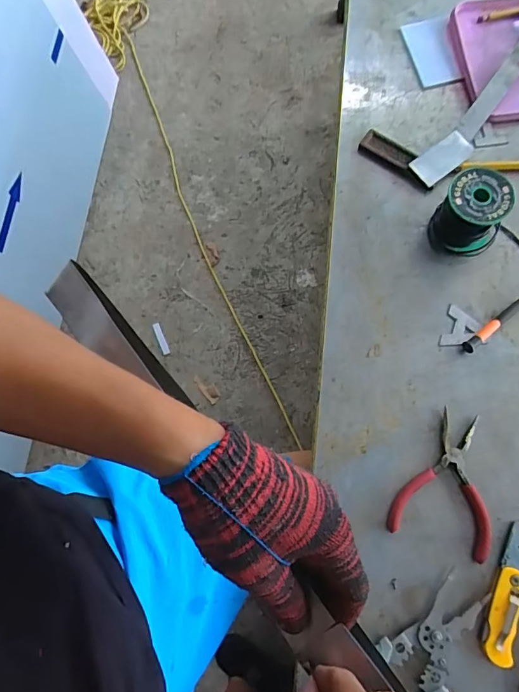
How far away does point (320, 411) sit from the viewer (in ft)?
1.64

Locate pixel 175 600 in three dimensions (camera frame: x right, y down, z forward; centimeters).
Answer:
(-8.4, 25.6, 42.4)

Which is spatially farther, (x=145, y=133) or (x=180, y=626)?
(x=145, y=133)

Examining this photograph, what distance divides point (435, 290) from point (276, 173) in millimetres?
1117

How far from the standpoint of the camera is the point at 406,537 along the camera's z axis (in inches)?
17.67

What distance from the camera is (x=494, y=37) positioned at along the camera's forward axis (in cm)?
68.2

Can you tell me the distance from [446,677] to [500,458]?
0.22 meters

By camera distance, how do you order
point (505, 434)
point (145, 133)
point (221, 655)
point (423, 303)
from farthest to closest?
point (145, 133) > point (221, 655) > point (423, 303) > point (505, 434)

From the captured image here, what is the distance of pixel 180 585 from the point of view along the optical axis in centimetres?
43.0

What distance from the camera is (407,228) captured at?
0.58 meters

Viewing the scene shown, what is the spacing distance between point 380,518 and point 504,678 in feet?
0.61

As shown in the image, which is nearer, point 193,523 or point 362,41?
point 193,523

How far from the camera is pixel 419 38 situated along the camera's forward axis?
687 mm

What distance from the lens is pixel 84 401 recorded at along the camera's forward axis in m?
0.25

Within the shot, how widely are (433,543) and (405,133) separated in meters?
0.52

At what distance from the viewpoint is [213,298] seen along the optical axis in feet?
4.57

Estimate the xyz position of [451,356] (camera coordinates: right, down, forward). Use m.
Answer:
(0.220, 0.015, 0.515)

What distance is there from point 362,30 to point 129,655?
82.4cm

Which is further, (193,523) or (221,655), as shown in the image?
(221,655)

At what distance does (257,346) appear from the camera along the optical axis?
1.33m

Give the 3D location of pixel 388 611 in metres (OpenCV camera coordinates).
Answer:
(0.130, 0.269, 0.425)

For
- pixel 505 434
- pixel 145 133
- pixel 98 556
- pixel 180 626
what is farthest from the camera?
pixel 145 133

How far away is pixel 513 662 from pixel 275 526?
1.152ft
